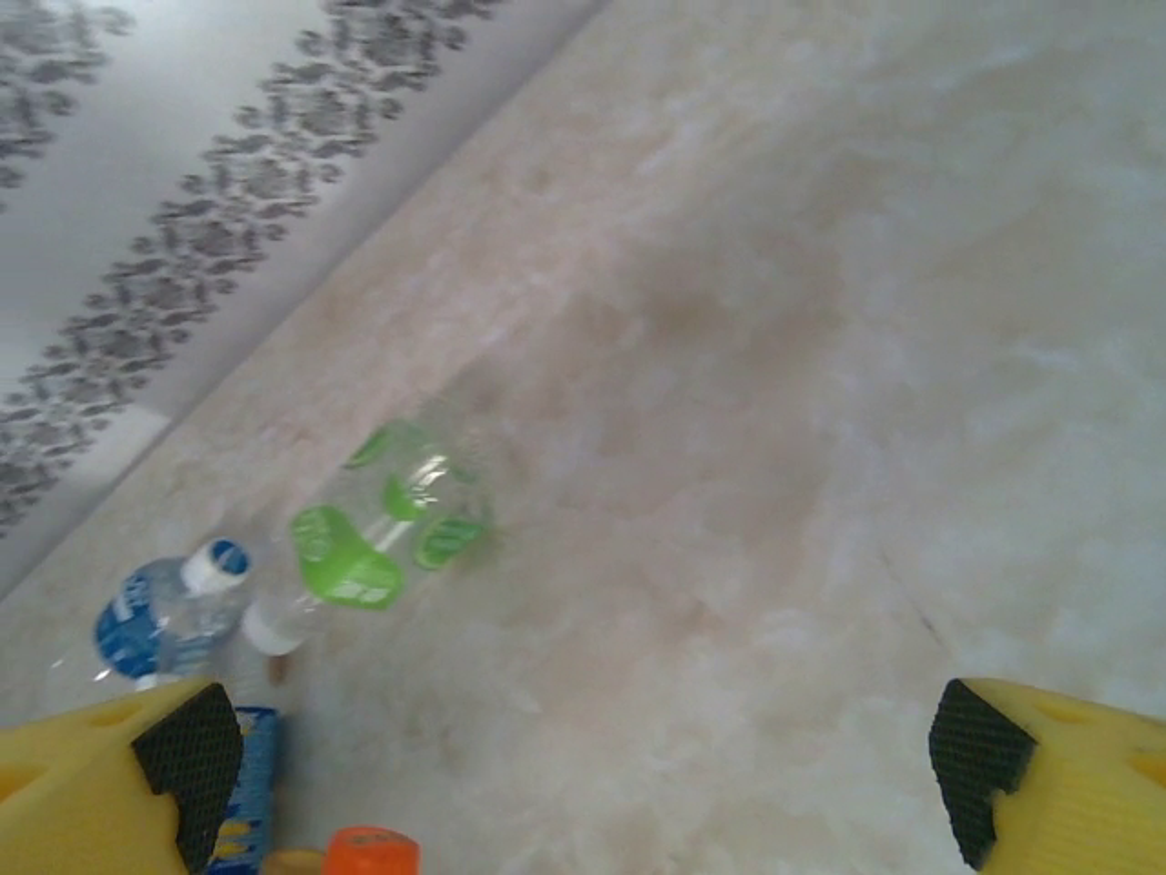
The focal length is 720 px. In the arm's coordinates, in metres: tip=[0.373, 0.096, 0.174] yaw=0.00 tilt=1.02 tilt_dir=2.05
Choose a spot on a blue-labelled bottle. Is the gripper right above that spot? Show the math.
Blue-labelled bottle: at (163, 615)
Spot straight below the gripper: (910, 731)
Error right in the picture ≈ -0.375 m
Error up in the picture ≈ 0.068 m
Picture right, in the arm's axes = (cos(yaw), sin(yaw)) = (cos(0.00), sin(0.00)) = (1.000, 0.000)
Picture up, in the arm's axes = (-sin(yaw), cos(yaw)) = (0.000, 1.000)
Move = error right * picture right + error up * picture up = -0.375 * (1.000, 0.000) + 0.068 * (0.000, 1.000) = (-0.375, 0.068) m
Goal = tip + move = (0.373, 0.096) + (-0.375, 0.068) = (-0.002, 0.164) m
Distance to move = sqrt((-0.375)^2 + 0.068^2) = 0.381 m
Lined up (within 0.02 m)? 0.381 >= 0.02, so no
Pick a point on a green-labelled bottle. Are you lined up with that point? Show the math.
Green-labelled bottle: at (383, 520)
Spot straight below the gripper: (910, 731)
Error right in the picture ≈ -0.185 m
Error up in the picture ≈ 0.087 m
Picture right, in the arm's axes = (cos(yaw), sin(yaw)) = (cos(0.00), sin(0.00)) = (1.000, 0.000)
Picture up, in the arm's axes = (-sin(yaw), cos(yaw)) = (0.000, 1.000)
Move = error right * picture right + error up * picture up = -0.185 * (1.000, 0.000) + 0.087 * (0.000, 1.000) = (-0.185, 0.087) m
Goal = tip + move = (0.373, 0.096) + (-0.185, 0.087) = (0.188, 0.183) m
Distance to move = sqrt((-0.185)^2 + 0.087^2) = 0.204 m
Lined up (within 0.02 m)? 0.204 >= 0.02, so no
